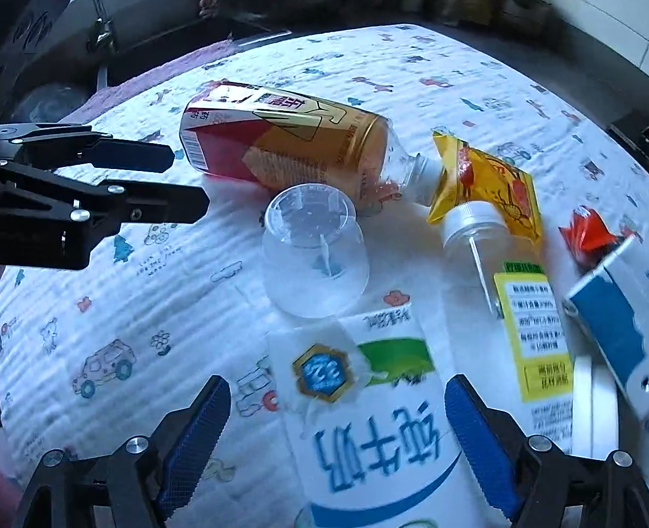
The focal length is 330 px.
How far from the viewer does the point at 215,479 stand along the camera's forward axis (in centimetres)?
12.8

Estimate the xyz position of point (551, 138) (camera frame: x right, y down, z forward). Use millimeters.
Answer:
(262, -155, 292)

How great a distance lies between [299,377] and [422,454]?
0.179ft

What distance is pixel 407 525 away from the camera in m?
0.084

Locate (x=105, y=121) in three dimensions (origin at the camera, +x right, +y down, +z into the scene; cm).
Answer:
(-29.3, -19.8, 33.4)

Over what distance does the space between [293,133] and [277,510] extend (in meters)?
0.201

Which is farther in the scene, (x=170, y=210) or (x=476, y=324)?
(x=476, y=324)

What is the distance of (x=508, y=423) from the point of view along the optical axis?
0.240 feet

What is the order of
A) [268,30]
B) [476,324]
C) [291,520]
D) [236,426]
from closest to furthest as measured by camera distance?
[291,520] → [236,426] → [476,324] → [268,30]

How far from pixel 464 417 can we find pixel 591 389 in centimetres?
6.2

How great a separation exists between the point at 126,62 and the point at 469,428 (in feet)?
2.758

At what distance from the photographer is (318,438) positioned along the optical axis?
4.09 inches

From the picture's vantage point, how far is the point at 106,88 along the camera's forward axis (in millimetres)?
427

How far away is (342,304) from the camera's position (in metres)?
0.180

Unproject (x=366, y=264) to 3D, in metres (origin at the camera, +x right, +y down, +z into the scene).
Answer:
(0.025, 0.000, 0.192)

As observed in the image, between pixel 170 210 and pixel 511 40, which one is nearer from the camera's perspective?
pixel 170 210

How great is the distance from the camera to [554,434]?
0.087 m

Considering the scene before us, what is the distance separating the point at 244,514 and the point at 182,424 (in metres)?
0.087

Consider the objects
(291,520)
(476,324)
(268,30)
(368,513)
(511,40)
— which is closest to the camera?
(368,513)

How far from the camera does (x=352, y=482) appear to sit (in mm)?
95

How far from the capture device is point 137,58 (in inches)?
20.76

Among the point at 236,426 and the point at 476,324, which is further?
the point at 476,324

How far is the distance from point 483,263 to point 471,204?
0.044 meters
